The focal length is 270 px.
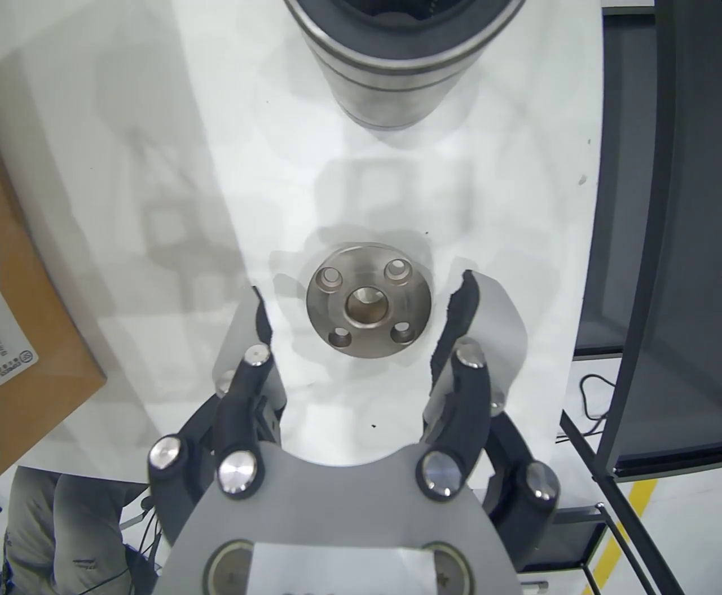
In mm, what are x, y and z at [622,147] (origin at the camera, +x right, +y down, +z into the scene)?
(622, -317, 547)

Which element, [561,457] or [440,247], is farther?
[561,457]

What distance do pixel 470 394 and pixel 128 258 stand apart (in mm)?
186

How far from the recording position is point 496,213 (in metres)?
0.12

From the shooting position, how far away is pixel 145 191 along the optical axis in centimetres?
13.7

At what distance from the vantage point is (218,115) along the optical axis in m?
0.12

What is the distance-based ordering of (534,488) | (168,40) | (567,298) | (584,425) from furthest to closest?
(584,425)
(567,298)
(168,40)
(534,488)

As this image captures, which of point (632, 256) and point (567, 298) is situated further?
point (632, 256)

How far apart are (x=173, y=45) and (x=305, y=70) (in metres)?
0.06

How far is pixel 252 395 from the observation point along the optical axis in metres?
0.08

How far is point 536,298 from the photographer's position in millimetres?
136

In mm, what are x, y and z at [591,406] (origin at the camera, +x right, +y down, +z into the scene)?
(774, 380, 794)

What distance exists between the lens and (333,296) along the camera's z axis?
0.11 meters

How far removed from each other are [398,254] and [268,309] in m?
0.09

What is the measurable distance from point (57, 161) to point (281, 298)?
0.14 m

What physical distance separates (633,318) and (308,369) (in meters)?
0.44

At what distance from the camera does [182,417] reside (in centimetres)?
19.9

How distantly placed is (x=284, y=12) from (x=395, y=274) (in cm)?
11.6

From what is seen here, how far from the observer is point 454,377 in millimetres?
73

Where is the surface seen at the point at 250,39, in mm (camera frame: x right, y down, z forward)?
(-41, -105, 108)

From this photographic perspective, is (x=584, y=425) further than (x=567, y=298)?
Yes

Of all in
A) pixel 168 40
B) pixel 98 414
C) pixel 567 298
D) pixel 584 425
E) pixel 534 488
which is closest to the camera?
pixel 534 488

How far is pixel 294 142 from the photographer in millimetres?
122
